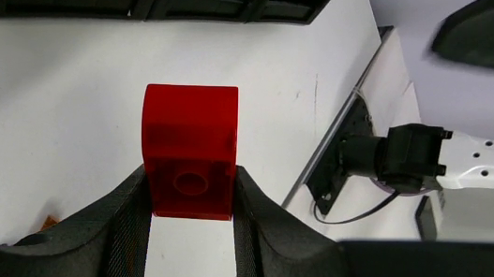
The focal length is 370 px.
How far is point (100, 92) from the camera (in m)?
0.31
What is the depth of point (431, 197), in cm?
88.1
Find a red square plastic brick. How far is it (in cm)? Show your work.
Pixel: (187, 121)
Edge pixels: (143, 150), (235, 153)
Size in the image = √((235 - 143)² + (153 - 150)²) = 92 px
Actual size ≈ 3.1 cm
Depth = focal length × actual size / size in the image = 370 × 3.1 / 92 = 12.5 cm
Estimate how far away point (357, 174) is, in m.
0.55
